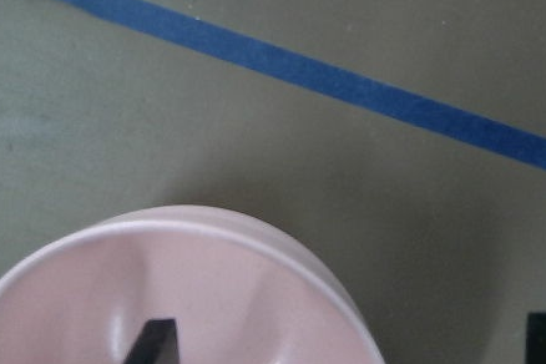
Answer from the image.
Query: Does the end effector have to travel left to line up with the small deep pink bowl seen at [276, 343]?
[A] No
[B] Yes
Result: B
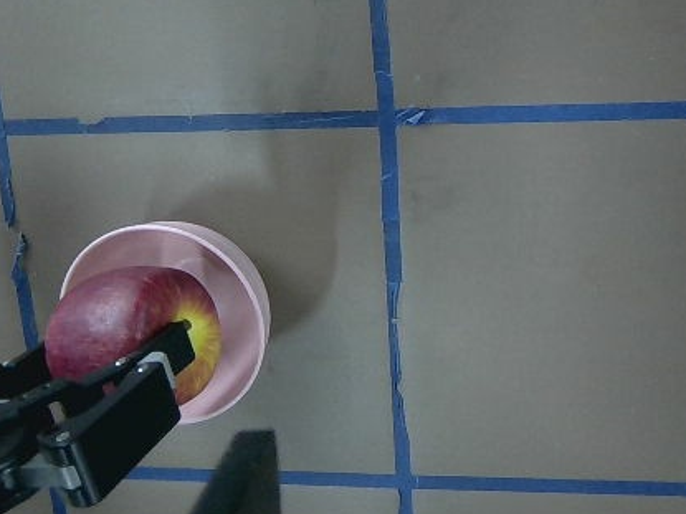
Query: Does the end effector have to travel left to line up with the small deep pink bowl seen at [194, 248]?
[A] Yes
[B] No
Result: A
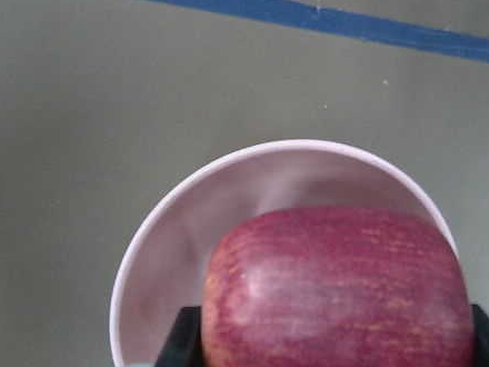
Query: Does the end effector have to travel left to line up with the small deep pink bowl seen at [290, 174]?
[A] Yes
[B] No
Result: A
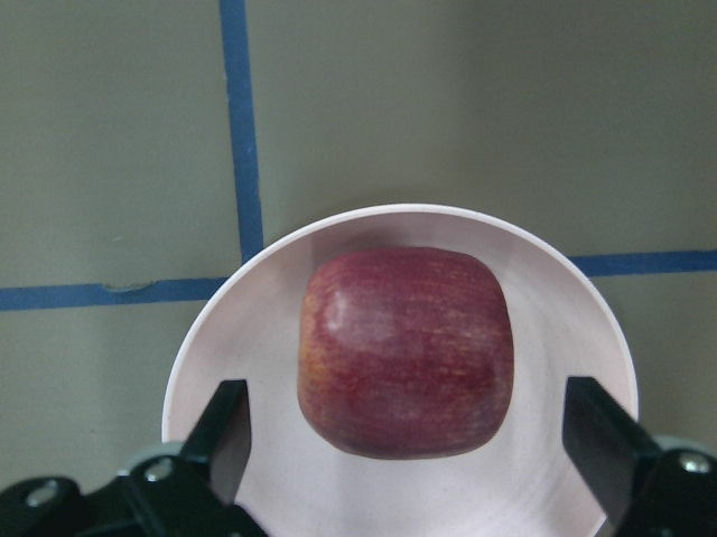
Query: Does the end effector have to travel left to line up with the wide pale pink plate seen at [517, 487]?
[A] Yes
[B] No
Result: B
